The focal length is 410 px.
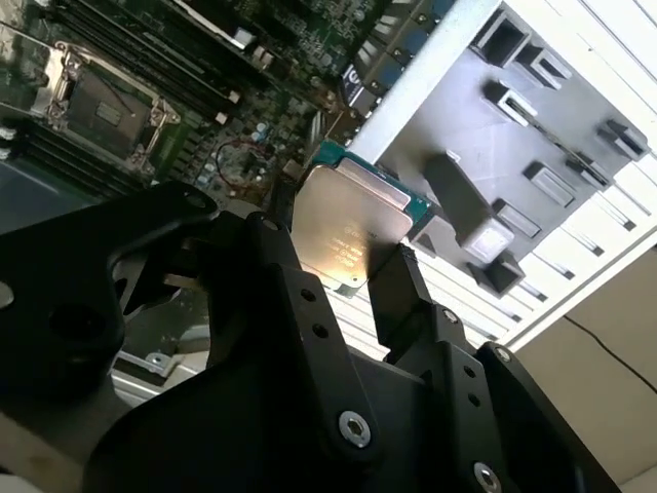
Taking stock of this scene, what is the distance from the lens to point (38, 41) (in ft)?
1.023

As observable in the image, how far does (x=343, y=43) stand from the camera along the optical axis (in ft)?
1.038

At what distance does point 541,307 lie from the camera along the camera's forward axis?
492mm

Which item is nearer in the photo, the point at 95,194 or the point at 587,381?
the point at 95,194

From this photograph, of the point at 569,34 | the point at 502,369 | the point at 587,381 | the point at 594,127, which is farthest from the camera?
the point at 587,381

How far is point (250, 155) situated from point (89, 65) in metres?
0.143

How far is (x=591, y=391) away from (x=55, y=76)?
216.7 centimetres

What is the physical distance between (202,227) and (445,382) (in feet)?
0.221

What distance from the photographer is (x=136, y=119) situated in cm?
34.2

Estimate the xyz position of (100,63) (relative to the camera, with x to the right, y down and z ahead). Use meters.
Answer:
(-0.180, -0.145, 0.318)

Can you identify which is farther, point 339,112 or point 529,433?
point 339,112

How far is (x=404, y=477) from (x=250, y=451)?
26mm

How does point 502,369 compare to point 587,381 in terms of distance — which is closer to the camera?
point 502,369

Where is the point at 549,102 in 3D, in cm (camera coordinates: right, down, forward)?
(19.7, -12.7, 35.7)

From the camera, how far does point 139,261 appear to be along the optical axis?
0.086 metres

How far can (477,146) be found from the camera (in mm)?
378

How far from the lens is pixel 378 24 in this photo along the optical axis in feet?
0.964

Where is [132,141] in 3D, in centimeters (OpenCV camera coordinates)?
(-17.0, -9.1, 35.2)

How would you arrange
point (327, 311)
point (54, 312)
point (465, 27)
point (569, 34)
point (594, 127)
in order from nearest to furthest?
point (54, 312)
point (327, 311)
point (465, 27)
point (569, 34)
point (594, 127)

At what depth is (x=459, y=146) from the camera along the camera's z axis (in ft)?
1.241

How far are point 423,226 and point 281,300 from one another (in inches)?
12.46

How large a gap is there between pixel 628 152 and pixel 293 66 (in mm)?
305

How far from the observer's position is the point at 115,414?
0.060 meters
